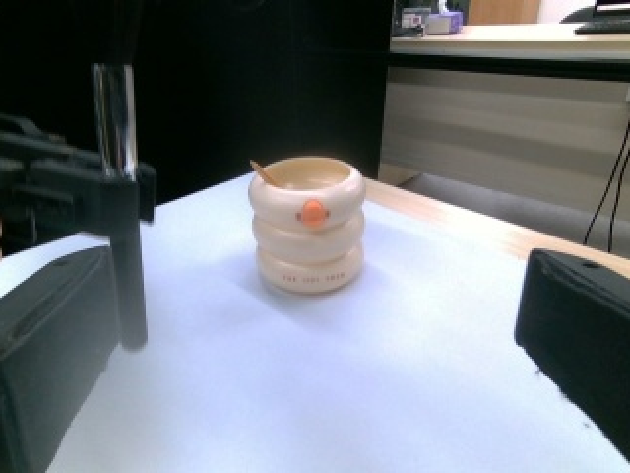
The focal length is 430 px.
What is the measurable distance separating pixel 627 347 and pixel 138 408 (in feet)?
0.931

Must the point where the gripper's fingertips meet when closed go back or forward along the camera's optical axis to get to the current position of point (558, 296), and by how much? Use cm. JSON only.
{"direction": "back", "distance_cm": 2.9}

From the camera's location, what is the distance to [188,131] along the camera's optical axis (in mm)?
946

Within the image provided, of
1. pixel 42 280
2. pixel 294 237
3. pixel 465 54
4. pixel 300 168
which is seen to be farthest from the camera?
pixel 465 54

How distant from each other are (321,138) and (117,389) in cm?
108.9

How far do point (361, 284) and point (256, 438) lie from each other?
0.577 feet

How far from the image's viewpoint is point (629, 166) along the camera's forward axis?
128.3 cm

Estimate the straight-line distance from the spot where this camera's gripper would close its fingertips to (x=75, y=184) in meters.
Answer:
0.093

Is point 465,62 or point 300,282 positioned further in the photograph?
point 465,62

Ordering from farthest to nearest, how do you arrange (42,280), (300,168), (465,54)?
(465,54)
(300,168)
(42,280)

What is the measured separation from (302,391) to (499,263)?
236 millimetres

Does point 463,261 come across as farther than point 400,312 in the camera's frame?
Yes

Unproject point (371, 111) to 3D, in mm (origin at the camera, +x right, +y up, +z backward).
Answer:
(182, 414, -1433)

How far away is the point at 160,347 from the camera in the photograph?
1.076 feet

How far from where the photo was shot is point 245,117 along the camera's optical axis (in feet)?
3.469

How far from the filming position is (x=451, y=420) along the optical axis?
26.8 cm

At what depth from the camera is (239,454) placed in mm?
250

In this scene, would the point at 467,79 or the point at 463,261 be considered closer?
the point at 463,261

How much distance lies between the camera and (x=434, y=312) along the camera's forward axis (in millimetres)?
358

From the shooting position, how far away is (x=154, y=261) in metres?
0.443

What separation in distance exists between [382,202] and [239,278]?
0.263m

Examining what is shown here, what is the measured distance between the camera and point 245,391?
29.0 centimetres

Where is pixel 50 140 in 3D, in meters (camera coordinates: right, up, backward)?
(-0.122, 0.044, -0.186)

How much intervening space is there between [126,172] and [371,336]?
0.235m

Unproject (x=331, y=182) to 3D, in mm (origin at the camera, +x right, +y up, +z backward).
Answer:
(15, 50, -401)

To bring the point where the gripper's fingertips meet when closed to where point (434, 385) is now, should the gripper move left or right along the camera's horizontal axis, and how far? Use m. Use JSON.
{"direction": "right", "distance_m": 0.080}

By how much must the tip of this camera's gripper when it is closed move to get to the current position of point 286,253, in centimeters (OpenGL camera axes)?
(-2.4, -0.8, -24.8)
